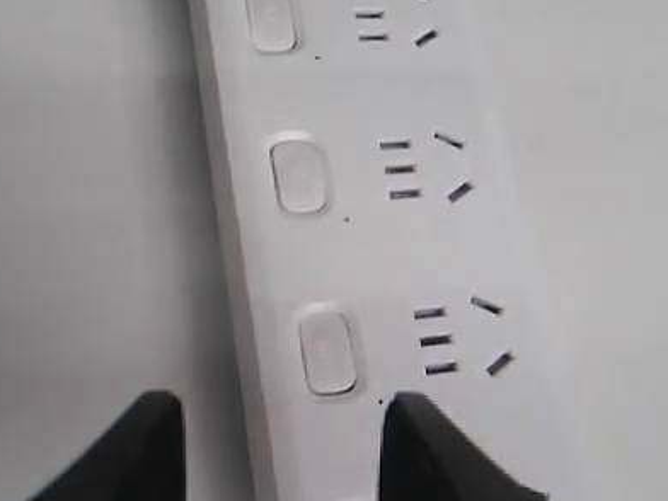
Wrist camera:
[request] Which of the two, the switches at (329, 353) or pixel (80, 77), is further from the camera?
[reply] Pixel (80, 77)
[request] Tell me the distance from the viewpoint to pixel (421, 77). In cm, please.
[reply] 21.2 cm
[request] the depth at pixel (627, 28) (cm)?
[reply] 27.3 cm
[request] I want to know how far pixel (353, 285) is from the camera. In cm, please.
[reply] 18.8 cm
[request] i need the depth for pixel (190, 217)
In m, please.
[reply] 0.214 m
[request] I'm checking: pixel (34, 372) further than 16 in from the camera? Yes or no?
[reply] No
